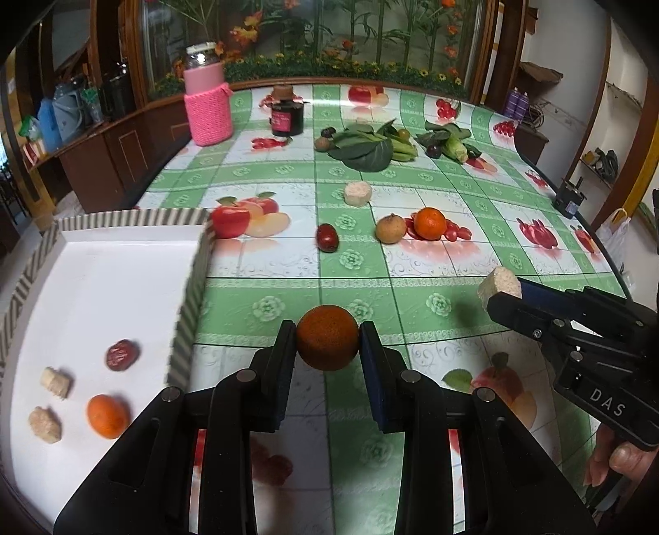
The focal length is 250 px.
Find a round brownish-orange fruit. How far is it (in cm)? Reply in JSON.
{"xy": [328, 344], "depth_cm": 10.6}
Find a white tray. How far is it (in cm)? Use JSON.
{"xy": [194, 280], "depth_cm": 16.5}
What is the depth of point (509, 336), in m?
0.173
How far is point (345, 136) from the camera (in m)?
0.339
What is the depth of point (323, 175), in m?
0.308
